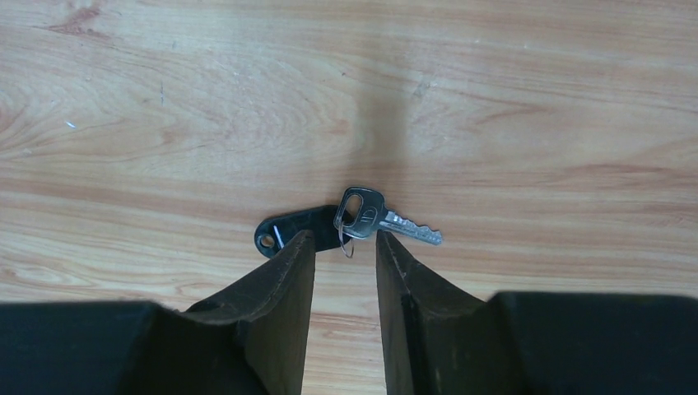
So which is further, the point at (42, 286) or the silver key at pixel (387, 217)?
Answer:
point at (42, 286)
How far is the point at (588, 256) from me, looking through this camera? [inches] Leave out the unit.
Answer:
6.8
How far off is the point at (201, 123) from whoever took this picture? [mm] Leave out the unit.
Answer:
153
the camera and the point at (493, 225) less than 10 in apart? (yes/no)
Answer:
yes
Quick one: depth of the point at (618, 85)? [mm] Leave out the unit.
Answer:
140
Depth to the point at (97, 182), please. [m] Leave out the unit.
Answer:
0.166
